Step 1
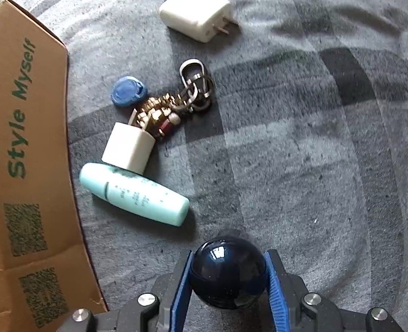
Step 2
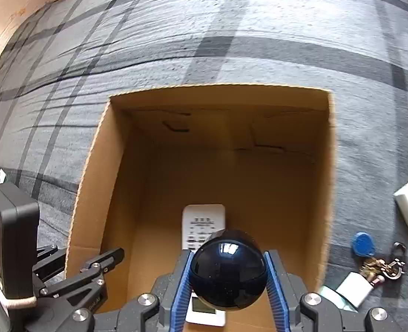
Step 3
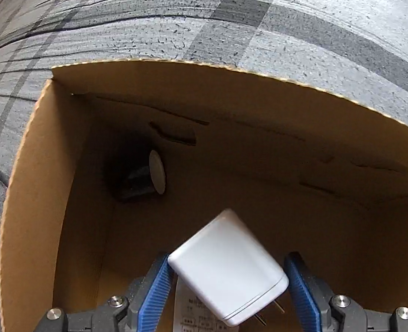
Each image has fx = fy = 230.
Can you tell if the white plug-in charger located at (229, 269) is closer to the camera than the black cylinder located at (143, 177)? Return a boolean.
true
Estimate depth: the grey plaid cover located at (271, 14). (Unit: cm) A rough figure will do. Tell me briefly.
21 cm or so.
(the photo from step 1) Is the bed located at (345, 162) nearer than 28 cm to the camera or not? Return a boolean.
true
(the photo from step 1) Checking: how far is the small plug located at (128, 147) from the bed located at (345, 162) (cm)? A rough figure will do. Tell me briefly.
Roughly 15 cm in a straight line.
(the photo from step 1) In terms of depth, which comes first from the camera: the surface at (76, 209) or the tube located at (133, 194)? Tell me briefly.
The tube located at (133, 194), by the look of it.
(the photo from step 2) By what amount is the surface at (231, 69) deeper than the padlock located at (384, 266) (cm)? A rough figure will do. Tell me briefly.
That's about 14 cm.
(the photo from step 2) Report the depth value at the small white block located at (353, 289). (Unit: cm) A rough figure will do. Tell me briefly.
The depth is 17 cm.
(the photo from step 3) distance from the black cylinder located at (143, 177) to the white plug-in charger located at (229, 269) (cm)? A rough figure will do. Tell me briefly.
Around 9 cm.
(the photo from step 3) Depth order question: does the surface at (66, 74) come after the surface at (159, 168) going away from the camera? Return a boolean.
false
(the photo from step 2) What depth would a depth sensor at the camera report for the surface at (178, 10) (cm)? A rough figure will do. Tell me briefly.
It's 43 cm away.
